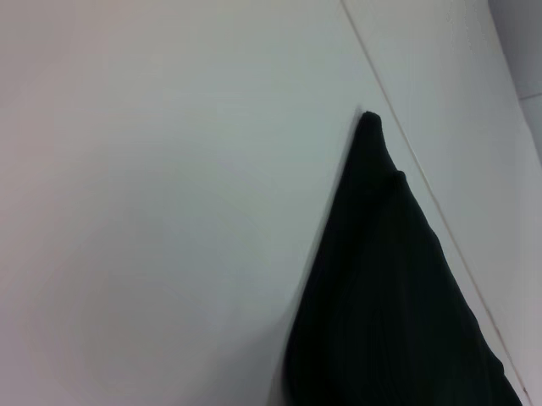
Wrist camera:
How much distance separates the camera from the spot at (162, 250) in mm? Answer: It's about 164 millimeters away.
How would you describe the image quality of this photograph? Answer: The image is somewhat soft, and little detail is visible in its darkest area.
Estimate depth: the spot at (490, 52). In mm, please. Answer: Maybe 722 millimeters.
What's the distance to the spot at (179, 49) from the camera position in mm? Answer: About 191 millimeters from the camera.
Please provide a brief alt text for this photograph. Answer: Dark fabric on a pale surface
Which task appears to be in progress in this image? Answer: Possibly handling or folding cloth
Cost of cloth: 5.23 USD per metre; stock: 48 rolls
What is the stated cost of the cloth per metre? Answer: The stated cost of the cloth is 5.23 USD per metre.
